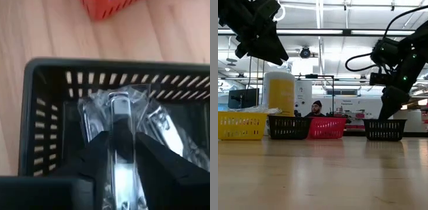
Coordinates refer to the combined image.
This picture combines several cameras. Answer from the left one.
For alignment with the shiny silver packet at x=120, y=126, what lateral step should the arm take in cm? left 0.3 centimetres
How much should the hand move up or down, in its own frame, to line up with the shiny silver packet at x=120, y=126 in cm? up 0.8 centimetres
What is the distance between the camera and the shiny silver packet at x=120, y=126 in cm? 10.7 centimetres
